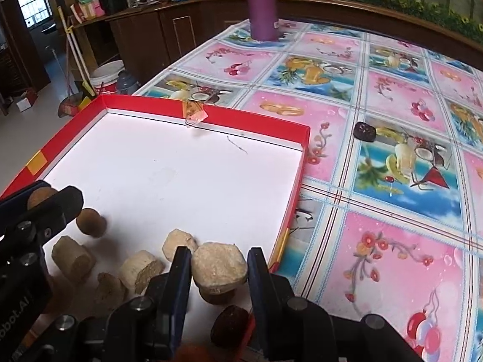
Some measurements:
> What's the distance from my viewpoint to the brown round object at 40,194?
0.123 metres
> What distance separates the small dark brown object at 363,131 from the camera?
0.234 metres
